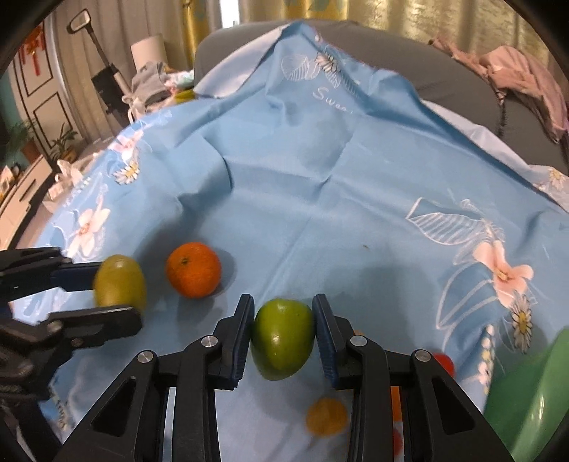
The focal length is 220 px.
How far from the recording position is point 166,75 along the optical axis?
1.436 feet

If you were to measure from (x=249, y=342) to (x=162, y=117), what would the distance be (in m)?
0.469

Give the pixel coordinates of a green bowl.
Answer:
[533, 390]

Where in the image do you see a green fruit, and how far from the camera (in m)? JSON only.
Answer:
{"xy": [283, 338], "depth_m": 0.093}

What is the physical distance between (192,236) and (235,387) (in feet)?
0.498

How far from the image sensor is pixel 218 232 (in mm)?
195

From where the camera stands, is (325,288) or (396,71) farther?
(396,71)

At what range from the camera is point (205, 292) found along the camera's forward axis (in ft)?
0.482

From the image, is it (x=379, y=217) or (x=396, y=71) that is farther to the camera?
(x=396, y=71)

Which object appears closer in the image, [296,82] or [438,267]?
[438,267]

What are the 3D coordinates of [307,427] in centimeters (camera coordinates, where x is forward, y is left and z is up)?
(10.4, -1.5, -11.9)

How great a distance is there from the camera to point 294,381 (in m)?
0.125

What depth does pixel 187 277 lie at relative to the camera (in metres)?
0.139

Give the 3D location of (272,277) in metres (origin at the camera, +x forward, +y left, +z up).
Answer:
(0.170, 0.008, -0.027)

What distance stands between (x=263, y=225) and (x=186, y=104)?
1.368 feet

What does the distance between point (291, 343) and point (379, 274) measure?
0.355 ft

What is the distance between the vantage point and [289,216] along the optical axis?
7.99 inches

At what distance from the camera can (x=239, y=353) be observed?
7.8 cm

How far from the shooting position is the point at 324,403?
103 mm
